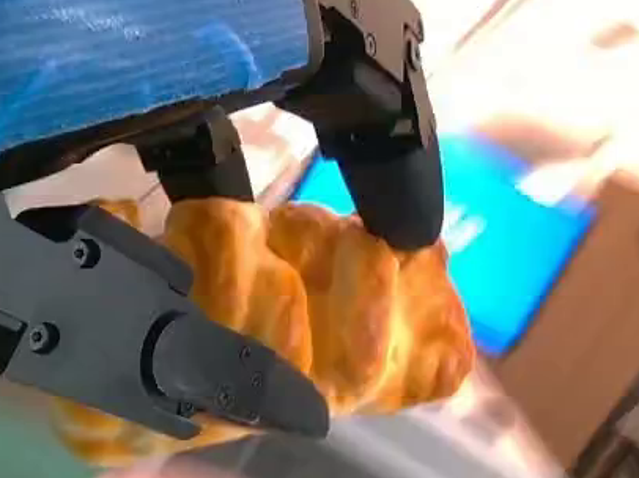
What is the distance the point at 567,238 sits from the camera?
1.30m

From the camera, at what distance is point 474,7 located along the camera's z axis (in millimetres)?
3226

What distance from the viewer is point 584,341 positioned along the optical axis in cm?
324.7

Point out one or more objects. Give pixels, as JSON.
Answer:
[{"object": "bread", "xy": [350, 301]}]

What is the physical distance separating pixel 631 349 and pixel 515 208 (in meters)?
2.35

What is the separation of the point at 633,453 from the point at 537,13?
227.2 cm

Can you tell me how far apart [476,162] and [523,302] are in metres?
0.32

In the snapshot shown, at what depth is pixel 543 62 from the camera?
3.40m

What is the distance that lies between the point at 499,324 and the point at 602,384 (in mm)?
2264

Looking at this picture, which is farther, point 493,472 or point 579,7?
point 579,7

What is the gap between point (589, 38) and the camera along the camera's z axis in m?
3.35

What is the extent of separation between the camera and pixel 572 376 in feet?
10.64

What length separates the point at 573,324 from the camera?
327.0 centimetres

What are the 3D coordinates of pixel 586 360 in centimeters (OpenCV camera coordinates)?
(141.2, 64.6, 323.4)

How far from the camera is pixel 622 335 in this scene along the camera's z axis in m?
3.19

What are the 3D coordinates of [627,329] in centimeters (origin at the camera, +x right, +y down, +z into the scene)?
(160.6, 47.3, 318.8)
